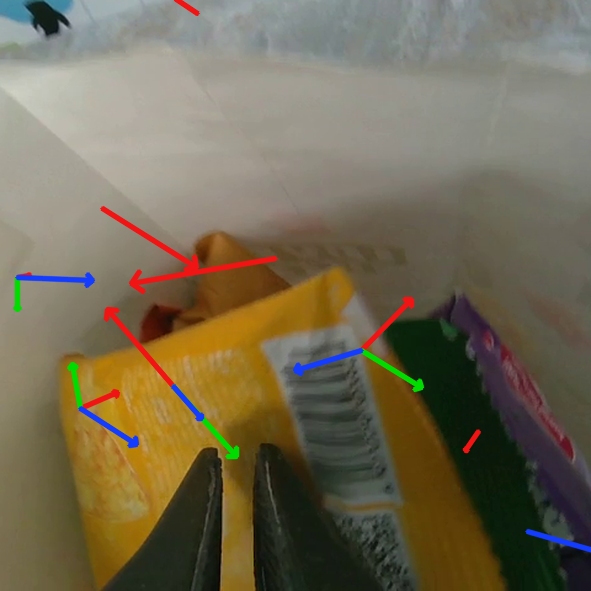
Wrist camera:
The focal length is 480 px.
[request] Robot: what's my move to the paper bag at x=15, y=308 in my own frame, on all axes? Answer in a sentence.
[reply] It's 7.1 centimeters left, 0.2 centimeters up and 6.5 centimeters forward.
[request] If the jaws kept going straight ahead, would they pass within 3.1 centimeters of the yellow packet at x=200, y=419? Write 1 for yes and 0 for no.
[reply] 1
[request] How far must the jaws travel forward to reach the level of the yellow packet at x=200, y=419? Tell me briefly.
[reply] Around 2.7 centimeters to go.
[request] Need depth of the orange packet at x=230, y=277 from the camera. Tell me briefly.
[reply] About 19.8 centimeters.
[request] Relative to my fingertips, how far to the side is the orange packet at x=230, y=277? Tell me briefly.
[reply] From here, 0.3 centimeters left.
